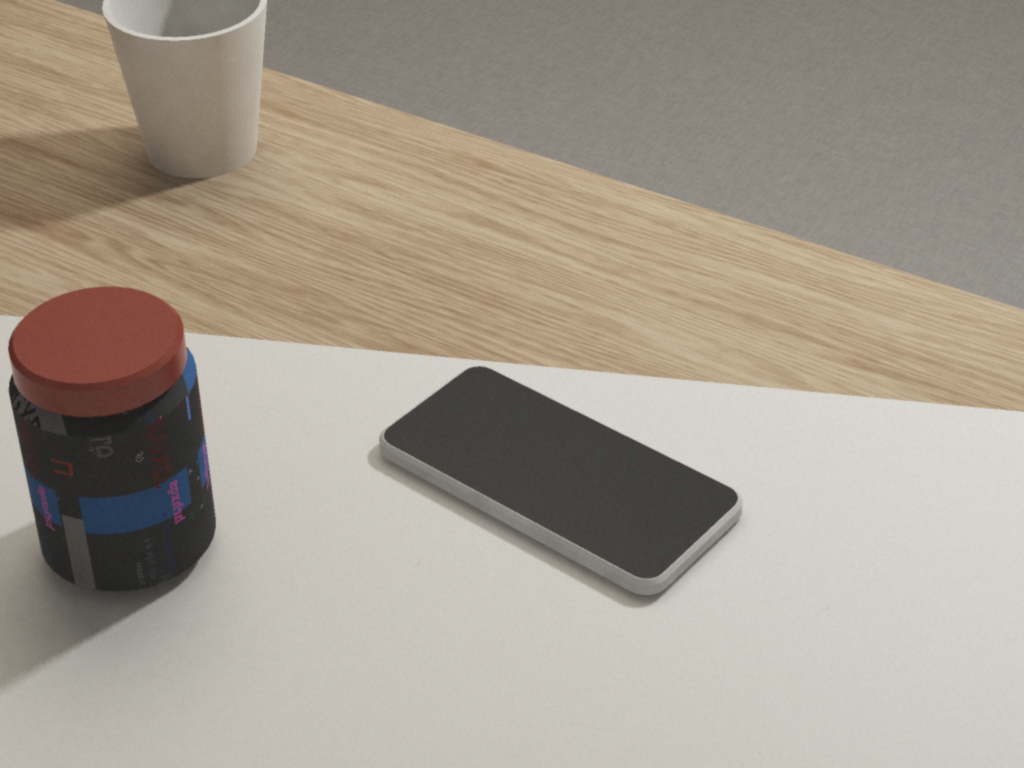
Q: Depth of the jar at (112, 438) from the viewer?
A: ~673 mm
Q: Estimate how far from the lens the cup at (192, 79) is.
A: ~912 mm
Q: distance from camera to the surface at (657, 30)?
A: ~2770 mm
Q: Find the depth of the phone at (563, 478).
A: ~764 mm
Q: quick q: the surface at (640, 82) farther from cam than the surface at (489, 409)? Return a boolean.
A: True
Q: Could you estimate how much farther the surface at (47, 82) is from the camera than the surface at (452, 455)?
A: ~256 mm
